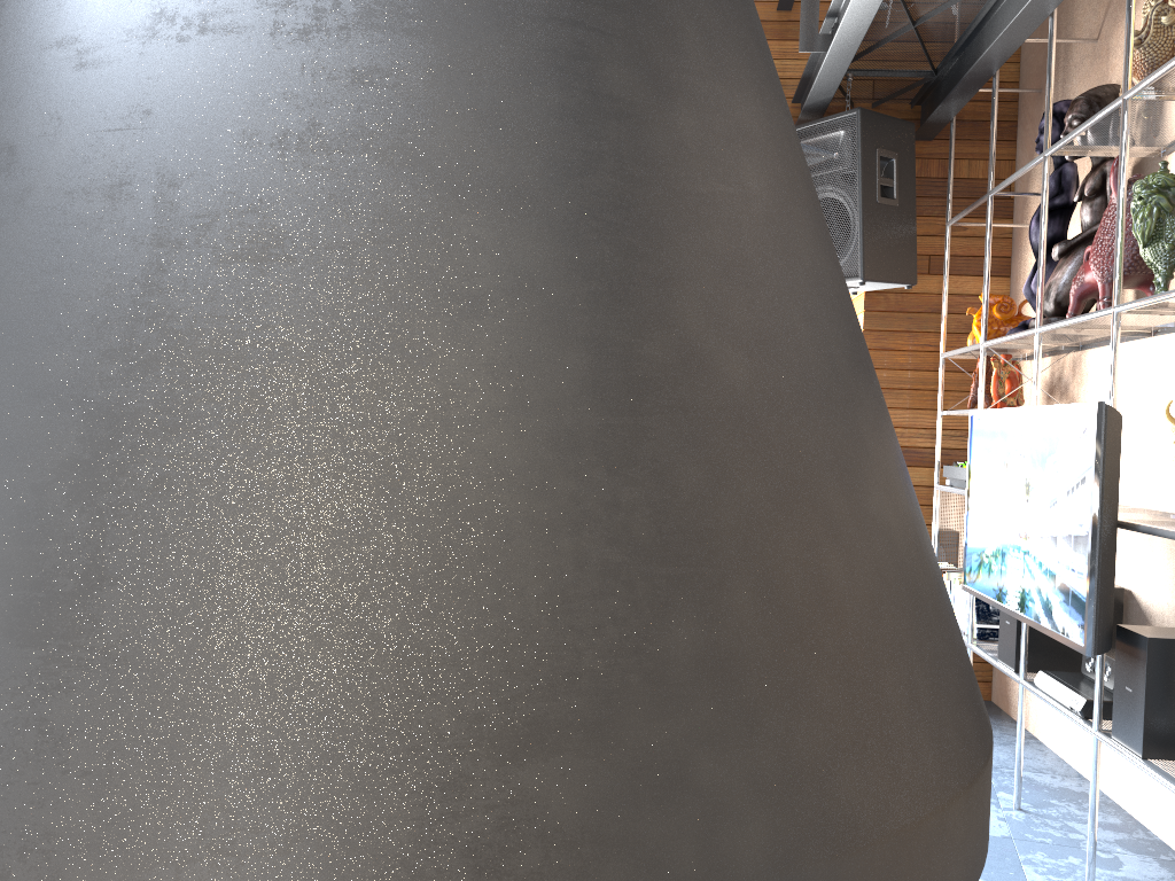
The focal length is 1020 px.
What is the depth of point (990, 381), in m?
4.167
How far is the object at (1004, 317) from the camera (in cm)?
399.4
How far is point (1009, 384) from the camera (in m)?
3.994
